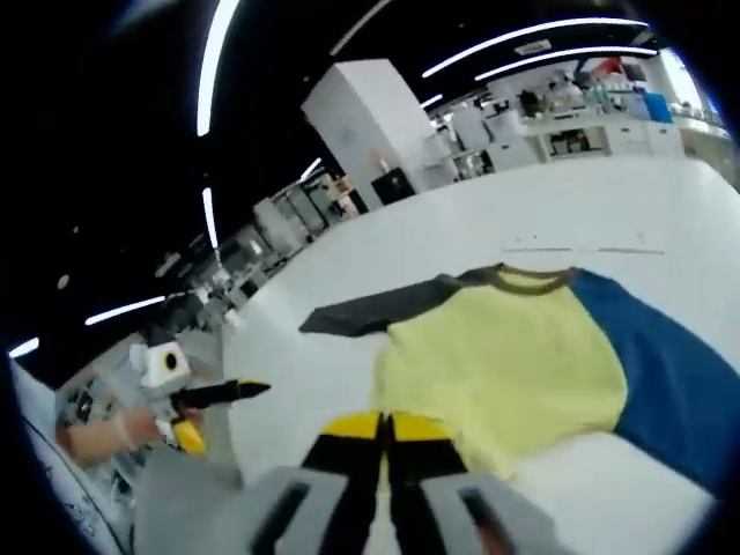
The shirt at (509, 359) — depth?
approximately 0.7 ft
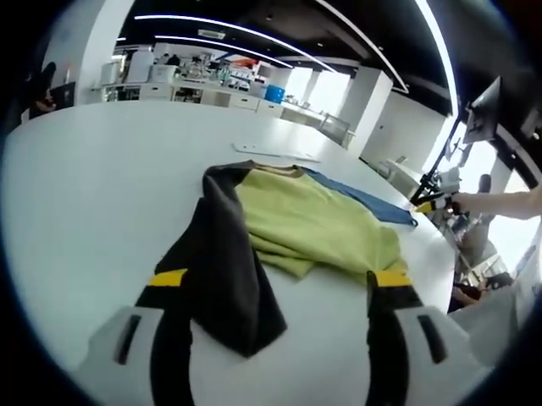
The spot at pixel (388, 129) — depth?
approximately 13.4 ft
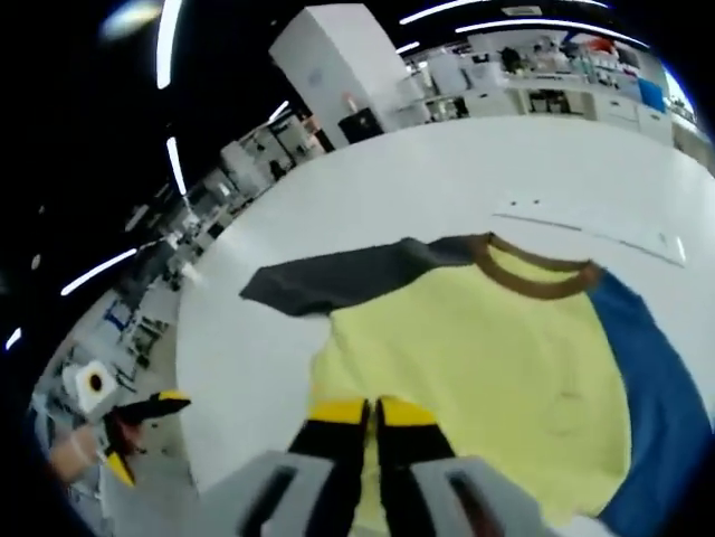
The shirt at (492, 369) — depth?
approximately 0.5 ft
